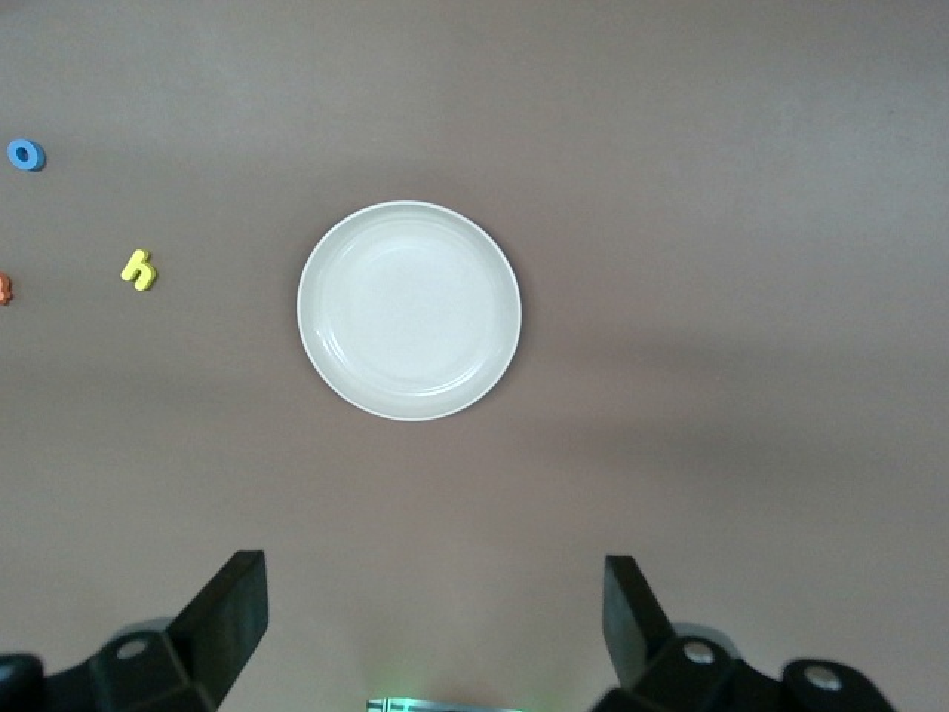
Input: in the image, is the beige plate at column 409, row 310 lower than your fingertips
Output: no
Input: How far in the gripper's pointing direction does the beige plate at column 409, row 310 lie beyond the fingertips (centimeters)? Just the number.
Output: 37.5
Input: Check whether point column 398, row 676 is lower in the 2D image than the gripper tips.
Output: yes
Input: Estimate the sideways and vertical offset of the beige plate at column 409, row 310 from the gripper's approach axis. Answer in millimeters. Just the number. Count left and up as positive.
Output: 48, 61
